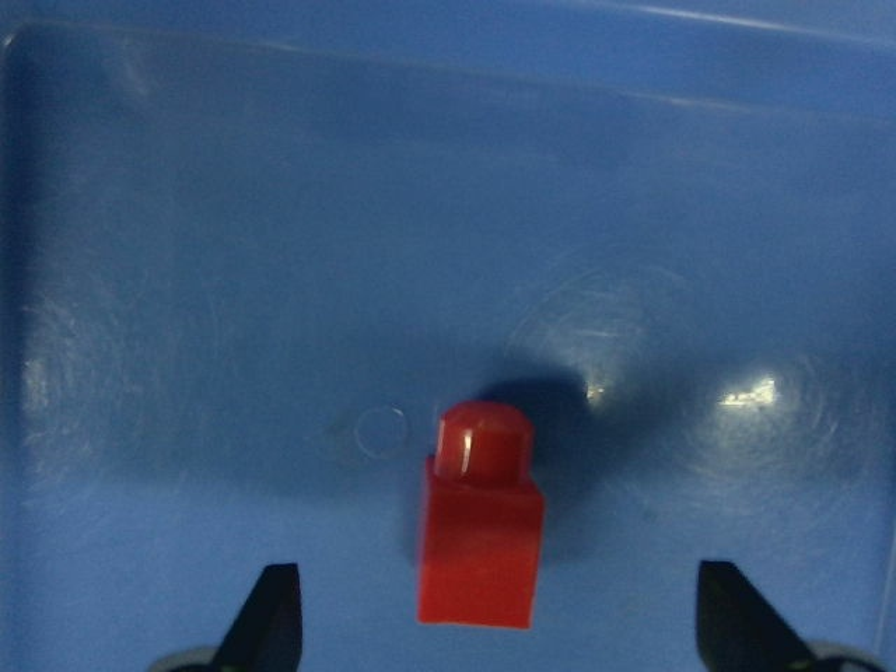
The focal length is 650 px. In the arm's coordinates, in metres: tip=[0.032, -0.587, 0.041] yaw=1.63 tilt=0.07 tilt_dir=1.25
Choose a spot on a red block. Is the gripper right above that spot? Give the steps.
Red block: at (480, 527)
Going straight down, the gripper lands at: (495, 550)
Gap right in the picture: about -0.004 m
Gap up in the picture: about 0.006 m
Picture right, in the arm's axes = (cos(yaw), sin(yaw)) = (cos(1.63), sin(1.63)) = (-0.059, 0.998)
Picture up, in the arm's axes = (-sin(yaw), cos(yaw)) = (-0.998, -0.059)
Move = gap right * picture right + gap up * picture up = -0.004 * (-0.059, 0.998) + 0.006 * (-0.998, -0.059) = (-0.006, -0.004) m
Target = tip + move = (0.032, -0.587) + (-0.006, -0.004) = (0.026, -0.591) m
Length of the move = sqrt((-0.006)^2 + (-0.004)^2) = 0.007 m
Lined up (within 0.02 m)? 0.007 < 0.02, so yes
